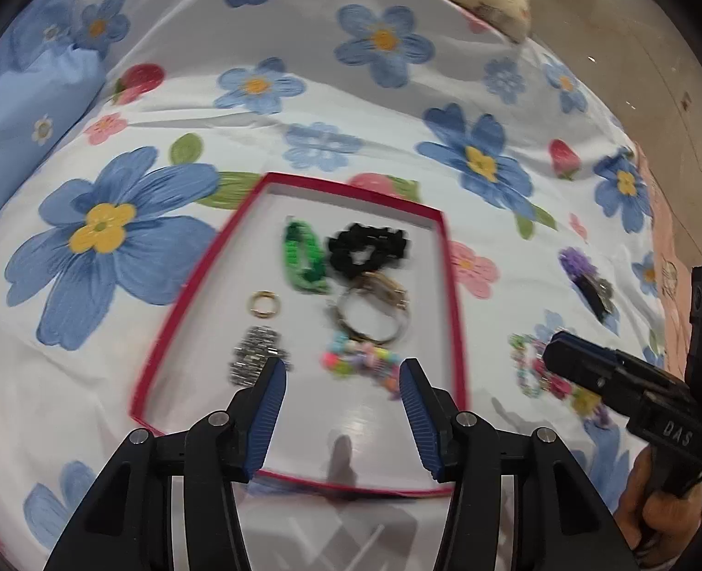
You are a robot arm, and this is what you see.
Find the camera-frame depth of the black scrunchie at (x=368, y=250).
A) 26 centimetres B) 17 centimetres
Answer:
A
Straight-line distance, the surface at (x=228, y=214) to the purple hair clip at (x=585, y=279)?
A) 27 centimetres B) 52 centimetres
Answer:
B
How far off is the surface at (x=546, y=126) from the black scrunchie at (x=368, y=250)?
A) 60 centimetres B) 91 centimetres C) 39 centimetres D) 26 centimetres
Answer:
A
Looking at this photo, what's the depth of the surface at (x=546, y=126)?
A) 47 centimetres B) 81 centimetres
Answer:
A
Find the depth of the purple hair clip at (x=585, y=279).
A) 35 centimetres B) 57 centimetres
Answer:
A
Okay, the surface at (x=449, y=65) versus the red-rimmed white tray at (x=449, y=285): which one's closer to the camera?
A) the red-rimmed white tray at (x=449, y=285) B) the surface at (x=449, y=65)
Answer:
A
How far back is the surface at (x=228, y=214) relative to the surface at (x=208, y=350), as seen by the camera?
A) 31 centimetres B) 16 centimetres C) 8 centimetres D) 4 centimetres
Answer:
C
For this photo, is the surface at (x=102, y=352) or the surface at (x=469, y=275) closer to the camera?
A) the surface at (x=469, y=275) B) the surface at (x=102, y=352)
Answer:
B
